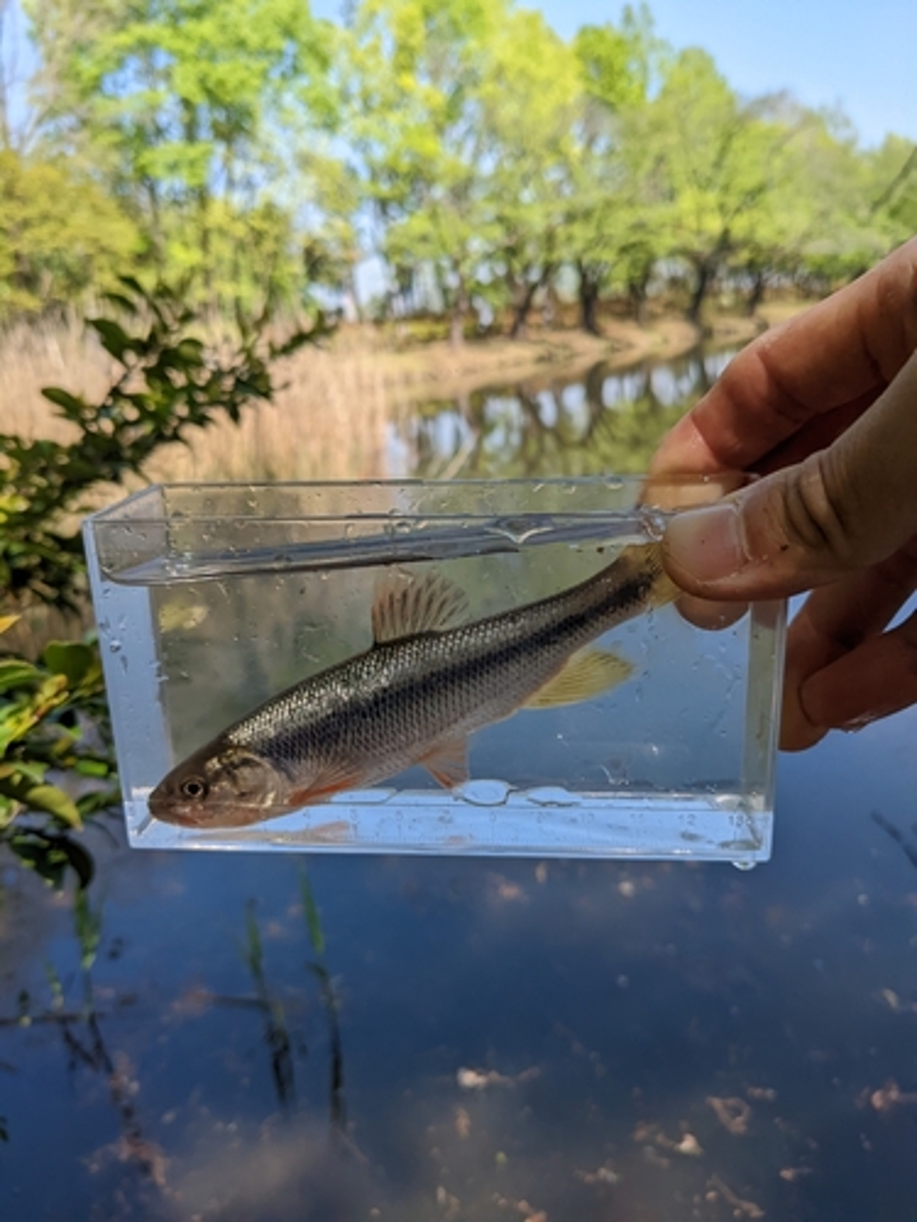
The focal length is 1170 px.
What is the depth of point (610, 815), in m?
0.27
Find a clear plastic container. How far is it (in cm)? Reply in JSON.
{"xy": [492, 560], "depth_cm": 26.4}
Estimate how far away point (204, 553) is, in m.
0.26
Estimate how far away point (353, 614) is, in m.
0.26
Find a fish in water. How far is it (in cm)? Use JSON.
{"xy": [414, 692], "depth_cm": 25.6}
